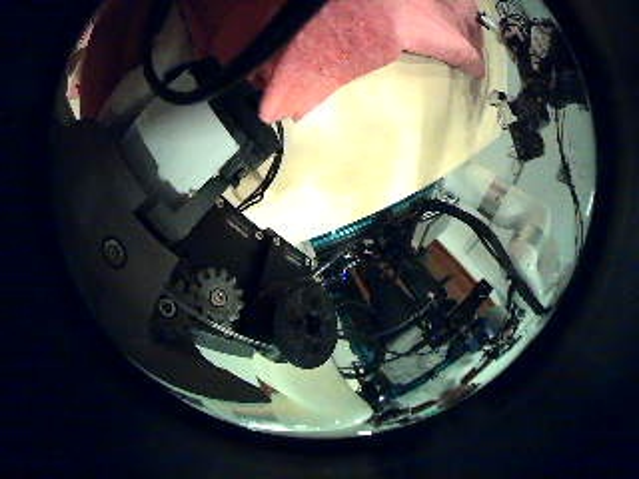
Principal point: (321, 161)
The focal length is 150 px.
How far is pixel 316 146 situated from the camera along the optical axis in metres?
0.130

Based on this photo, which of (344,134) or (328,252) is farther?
(328,252)

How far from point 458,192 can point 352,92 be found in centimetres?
35.6

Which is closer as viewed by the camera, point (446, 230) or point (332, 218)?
point (332, 218)

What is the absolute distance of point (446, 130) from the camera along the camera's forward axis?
184 millimetres

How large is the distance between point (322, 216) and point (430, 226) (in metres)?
1.114

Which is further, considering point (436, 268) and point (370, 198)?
point (436, 268)

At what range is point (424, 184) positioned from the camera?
0.219 m

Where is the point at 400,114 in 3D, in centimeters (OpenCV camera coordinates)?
(8.3, -4.9, 14.4)

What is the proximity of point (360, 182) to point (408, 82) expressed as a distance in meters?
0.120

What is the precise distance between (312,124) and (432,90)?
0.502 ft

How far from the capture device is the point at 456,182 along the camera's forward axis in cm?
27.4

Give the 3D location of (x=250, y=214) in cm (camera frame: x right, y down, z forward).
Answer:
(-7.1, 5.3, 13.8)

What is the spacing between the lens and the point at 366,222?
0.288 m

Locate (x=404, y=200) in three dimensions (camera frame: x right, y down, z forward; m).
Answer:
(0.179, 0.085, 0.297)

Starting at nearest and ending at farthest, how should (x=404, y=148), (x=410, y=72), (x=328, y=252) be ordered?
1. (x=410, y=72)
2. (x=404, y=148)
3. (x=328, y=252)

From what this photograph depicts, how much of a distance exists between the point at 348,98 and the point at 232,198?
0.136 m

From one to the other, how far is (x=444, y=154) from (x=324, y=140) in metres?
0.214

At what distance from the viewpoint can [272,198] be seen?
138 millimetres

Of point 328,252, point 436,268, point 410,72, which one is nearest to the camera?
point 410,72

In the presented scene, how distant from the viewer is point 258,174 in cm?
12.3

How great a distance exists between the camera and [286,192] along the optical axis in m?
0.140

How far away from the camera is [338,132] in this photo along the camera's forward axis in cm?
13.1
